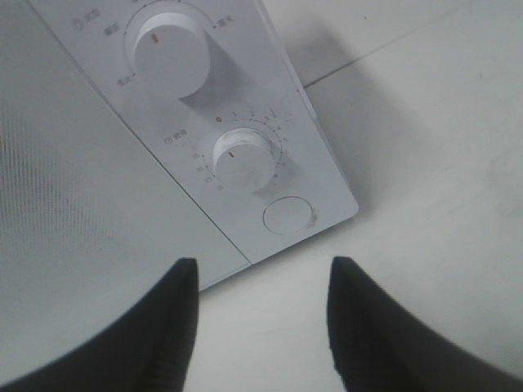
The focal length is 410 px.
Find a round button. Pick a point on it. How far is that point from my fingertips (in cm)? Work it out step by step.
Where the fingertips would meet: at (261, 286), depth ≈ 12.0 cm
Round button: at (288, 216), depth ≈ 28.9 cm
Ahead = object depth - fingertip depth = 28.9 - 12.0 = 16.9 cm
Right of the fingertips ≈ 1.9 cm
Down from the fingertips ≈ -0.6 cm
Distance = sqrt(ahead^2 + right^2 + down^2) = sqrt(16.9^2 + 1.9^2 + (-0.6)^2) = 17.0 cm
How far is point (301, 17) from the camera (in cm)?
69.8
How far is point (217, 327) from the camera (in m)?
0.311
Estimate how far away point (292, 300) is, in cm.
29.4
